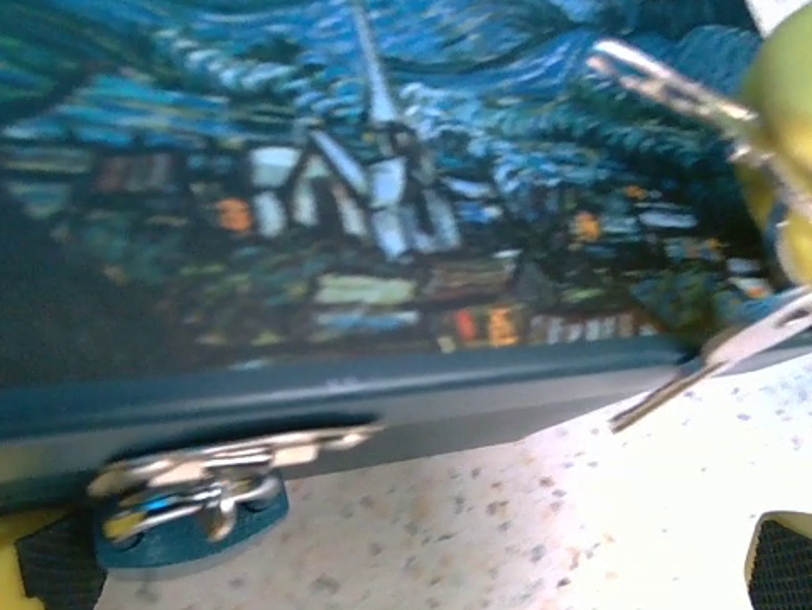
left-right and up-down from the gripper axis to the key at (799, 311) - Right 3.7 centimetres and up 4.3 centimetres
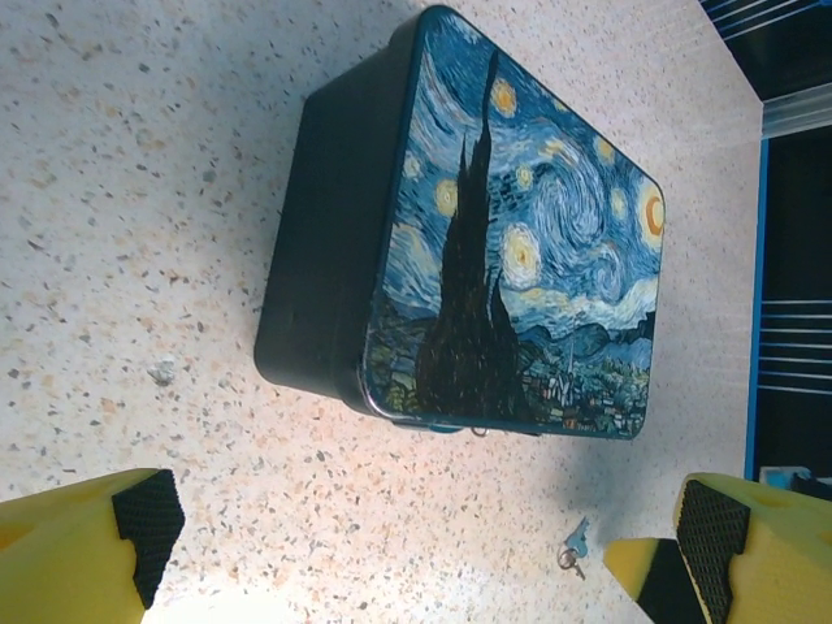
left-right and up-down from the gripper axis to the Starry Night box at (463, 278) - Right 1.2 centimetres and up 0.9 centimetres
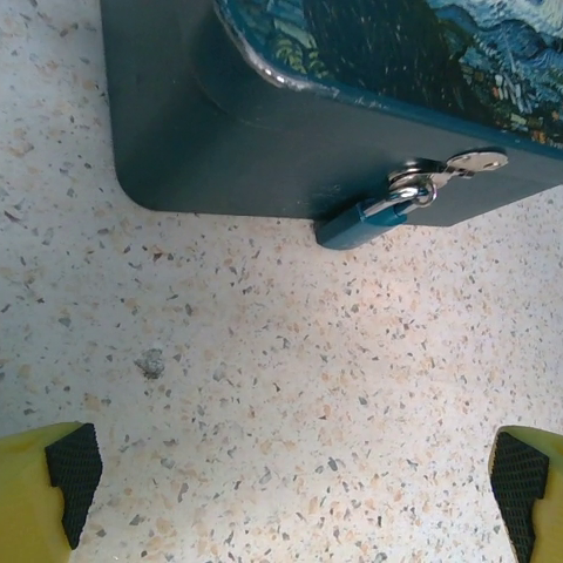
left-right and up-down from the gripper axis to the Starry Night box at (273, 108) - Left 0.4 centimetres and up 6.2 centimetres
